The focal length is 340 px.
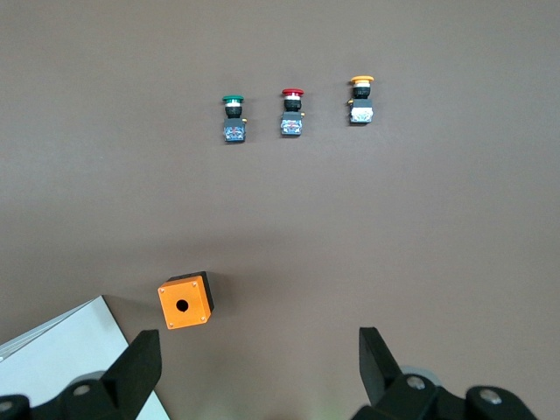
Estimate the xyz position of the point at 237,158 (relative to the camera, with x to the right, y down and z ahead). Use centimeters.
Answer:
(-8.2, -9.7, 62.3)

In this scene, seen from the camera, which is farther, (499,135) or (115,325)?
(115,325)

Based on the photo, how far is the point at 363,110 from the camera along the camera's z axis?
0.582m

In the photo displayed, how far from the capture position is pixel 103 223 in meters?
0.645

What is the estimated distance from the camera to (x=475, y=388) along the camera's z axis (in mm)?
98

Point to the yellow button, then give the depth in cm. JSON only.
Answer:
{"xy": [360, 97], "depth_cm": 58.4}

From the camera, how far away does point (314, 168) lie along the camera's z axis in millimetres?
621

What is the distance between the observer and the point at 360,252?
0.637 metres

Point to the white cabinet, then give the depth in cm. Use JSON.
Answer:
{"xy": [61, 359], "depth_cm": 49.4}

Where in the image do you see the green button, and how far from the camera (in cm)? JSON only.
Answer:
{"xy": [234, 117], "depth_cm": 60.1}

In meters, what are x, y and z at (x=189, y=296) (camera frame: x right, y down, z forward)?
(-0.162, 0.149, 0.592)

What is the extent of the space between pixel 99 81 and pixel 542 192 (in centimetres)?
83.6

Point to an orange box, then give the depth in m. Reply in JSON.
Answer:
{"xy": [184, 300], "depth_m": 0.604}

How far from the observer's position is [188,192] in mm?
633

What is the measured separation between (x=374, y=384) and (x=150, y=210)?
0.590m

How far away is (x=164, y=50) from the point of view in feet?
1.981

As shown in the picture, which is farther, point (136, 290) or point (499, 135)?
point (136, 290)

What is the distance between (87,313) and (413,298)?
1.958 ft

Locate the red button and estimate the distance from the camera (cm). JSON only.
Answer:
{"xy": [292, 112], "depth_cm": 58.8}

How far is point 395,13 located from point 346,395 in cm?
72.3

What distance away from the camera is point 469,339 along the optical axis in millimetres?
651
